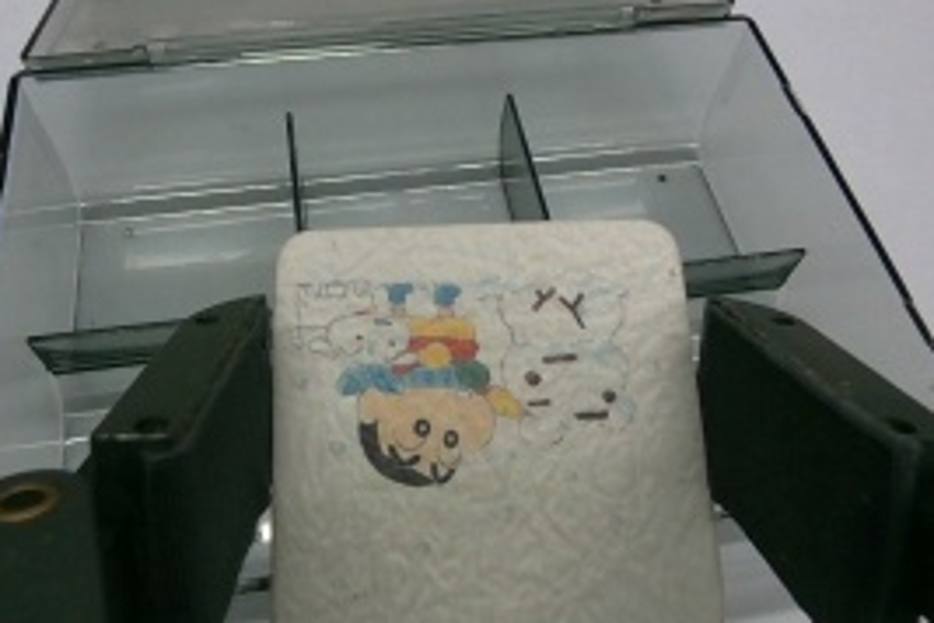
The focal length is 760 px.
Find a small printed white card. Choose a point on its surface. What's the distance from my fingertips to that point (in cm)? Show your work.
Where the fingertips would meet: at (488, 348), depth ≈ 11.4 cm
Small printed white card: at (491, 502), depth ≈ 8.6 cm
Forward = object depth − fingertip depth = 8.6 − 11.4 = -2.8 cm
Right of the fingertips ≈ -0.2 cm
Down from the fingertips ≈ 1.6 cm
Total distance = √(forward² + right² + down²) = √((-2.8)² + (-0.2)² + 1.6²) = 3.2 cm
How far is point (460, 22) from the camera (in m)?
0.19
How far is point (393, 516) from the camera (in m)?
0.09
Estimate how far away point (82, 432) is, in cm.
17.4
